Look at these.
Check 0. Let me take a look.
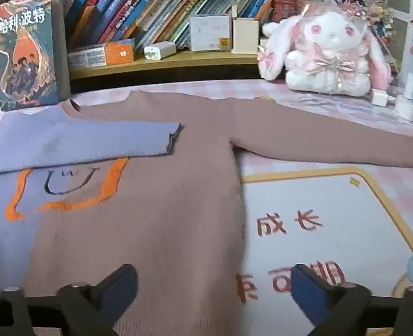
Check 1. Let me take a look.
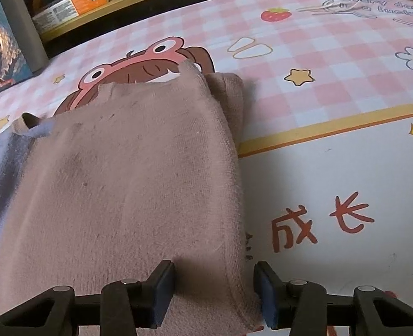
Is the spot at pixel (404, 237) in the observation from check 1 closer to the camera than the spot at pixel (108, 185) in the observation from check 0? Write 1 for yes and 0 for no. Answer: 1
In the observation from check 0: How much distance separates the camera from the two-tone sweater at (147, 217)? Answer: 270 mm
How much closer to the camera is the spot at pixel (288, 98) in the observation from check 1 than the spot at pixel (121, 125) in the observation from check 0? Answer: 182 mm
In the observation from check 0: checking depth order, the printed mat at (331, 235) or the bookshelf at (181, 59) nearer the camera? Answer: the printed mat
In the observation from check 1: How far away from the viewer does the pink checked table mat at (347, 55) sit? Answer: 262 mm
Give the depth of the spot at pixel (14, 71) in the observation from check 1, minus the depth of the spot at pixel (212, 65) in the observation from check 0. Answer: -173 mm
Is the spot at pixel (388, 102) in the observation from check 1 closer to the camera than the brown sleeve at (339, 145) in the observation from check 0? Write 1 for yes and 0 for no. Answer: 1
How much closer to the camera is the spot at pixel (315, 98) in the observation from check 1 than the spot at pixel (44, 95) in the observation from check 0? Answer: 300 mm
